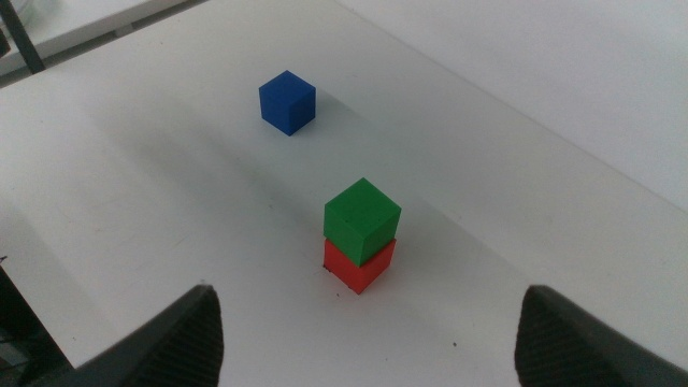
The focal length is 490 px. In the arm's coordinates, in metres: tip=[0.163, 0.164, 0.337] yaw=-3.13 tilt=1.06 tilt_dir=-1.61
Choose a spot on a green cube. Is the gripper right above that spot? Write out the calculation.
Green cube: pixel (361, 213)
Where the gripper would land: below the picture
Error right in the picture ≈ 0.027 m
Error up in the picture ≈ 0.211 m
Picture right, in the arm's axes = (cos(yaw), sin(yaw)) = (cos(-3.13), sin(-3.13)) = (-1.000, -0.012)
Picture up, in the arm's axes = (-sin(yaw), cos(yaw)) = (0.012, -1.000)
Move = error right × picture right + error up × picture up = 0.027 × (-1.000, -0.012) + 0.211 × (0.012, -1.000) = (-0.024, -0.211) m
Target = tip + move = (0.163, 0.164) + (-0.024, -0.211) = (0.139, -0.047) m
Distance to move = √((-0.024)² + (-0.211)²) = 0.212 m
Lined up (within 0.02 m)? 0.212 ≥ 0.02, so no
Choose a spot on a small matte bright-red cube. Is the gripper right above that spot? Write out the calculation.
Small matte bright-red cube: pixel (357, 275)
Where the gripper would land: below the picture
Error right in the picture ≈ 0.031 m
Error up in the picture ≈ 0.193 m
Picture right, in the arm's axes = (cos(yaw), sin(yaw)) = (cos(-3.13), sin(-3.13)) = (-1.000, -0.012)
Picture up, in the arm's axes = (-sin(yaw), cos(yaw)) = (0.012, -1.000)
Move = error right × picture right + error up × picture up = 0.031 × (-1.000, -0.012) + 0.193 × (0.012, -1.000) = (-0.029, -0.193) m
Target = tip + move = (0.163, 0.164) + (-0.029, -0.193) = (0.134, -0.029) m
Distance to move = √((-0.029)² + (-0.193)²) = 0.195 m
Lined up (within 0.02 m)? 0.195 ≥ 0.02, so no
